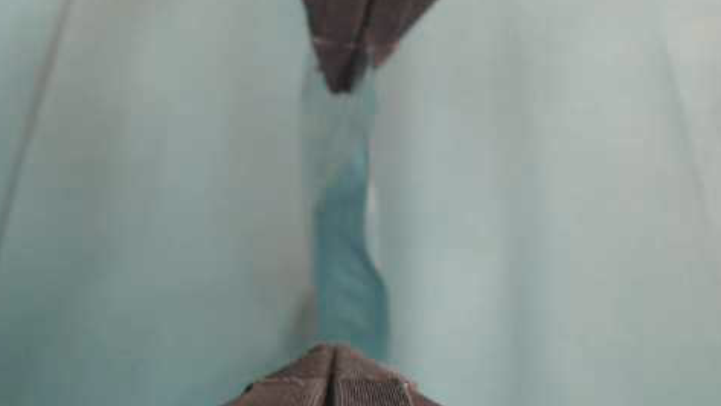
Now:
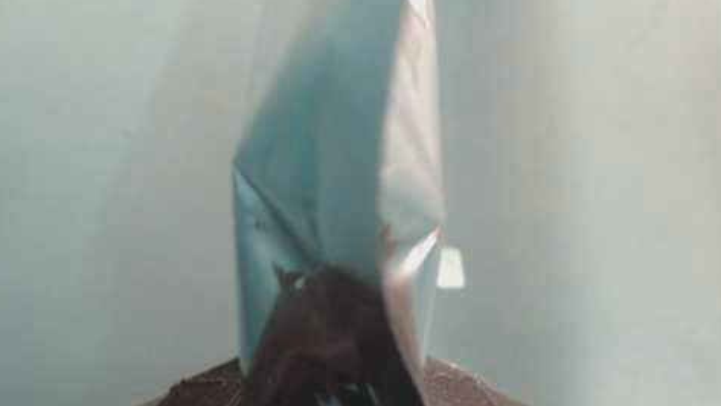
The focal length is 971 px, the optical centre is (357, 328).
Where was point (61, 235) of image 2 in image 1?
[195, 258]
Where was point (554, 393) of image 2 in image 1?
[423, 315]
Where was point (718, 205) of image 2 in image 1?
[514, 213]
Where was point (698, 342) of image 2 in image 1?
[494, 286]
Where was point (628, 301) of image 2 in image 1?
[462, 268]
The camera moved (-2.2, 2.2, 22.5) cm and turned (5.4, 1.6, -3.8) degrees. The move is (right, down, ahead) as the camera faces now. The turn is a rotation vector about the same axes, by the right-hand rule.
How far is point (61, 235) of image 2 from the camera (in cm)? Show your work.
In image 1: (195, 258)
Lens distortion: small
Without the rotation = (195, 258) rotated by (-5.4, -1.6, 3.8) degrees = (169, 338)
Shift in x = 169 - 61 = 108 px
Pixels from centre = 169 - 357 = -188 px
Depth = (focal length * move right - pixels from centre * move ahead) / shift = (971 * (-2.2) - (-188) * 22.5) / 108 = (-2136.2 - (-4230)) / 108 = 2093.8 / 108 = 19.4 cm
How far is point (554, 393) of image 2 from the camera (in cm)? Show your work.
In image 1: (423, 315)
Lens distortion: small
Without the rotation = (423, 315) rotated by (-5.4, -1.6, 3.8) degrees = (394, 410)
Shift in x = 394 - 554 = -160 px
Pixels from centre = 394 - 357 = 37 px
Depth = (focal length * move right - pixels from centre * move ahead) / shift = (971 * (-2.2) - 37 * 22.5) / (-160) = (-2136.2 - 832.5) / (-160) = -2968.7 / (-160) = 18.6 cm
